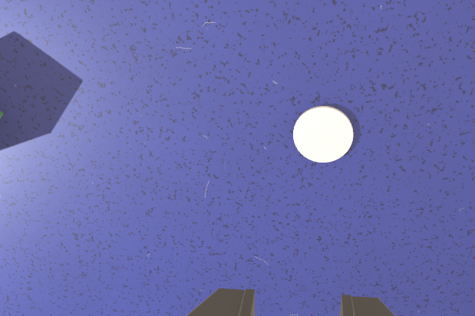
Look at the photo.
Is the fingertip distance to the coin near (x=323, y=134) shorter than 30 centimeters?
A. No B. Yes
B
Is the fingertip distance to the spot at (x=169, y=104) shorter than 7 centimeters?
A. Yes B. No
B
